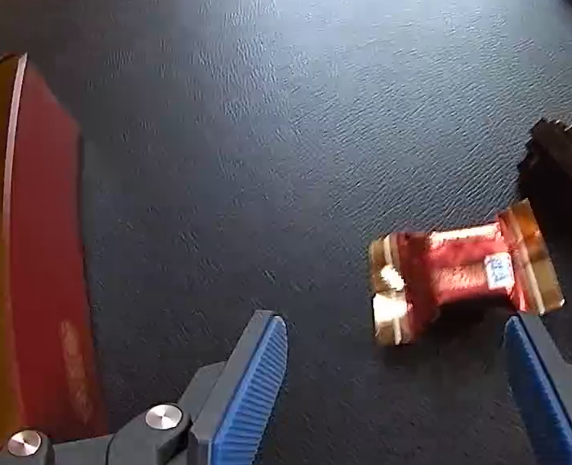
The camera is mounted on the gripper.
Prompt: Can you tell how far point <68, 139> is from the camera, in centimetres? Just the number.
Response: 22.3

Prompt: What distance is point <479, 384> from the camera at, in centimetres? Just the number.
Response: 15.2

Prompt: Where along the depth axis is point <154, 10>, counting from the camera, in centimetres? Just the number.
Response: 27.1

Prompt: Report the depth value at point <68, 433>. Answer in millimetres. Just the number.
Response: 141

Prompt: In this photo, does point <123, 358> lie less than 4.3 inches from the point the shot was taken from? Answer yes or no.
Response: No

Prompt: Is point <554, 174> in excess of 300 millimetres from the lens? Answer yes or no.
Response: No

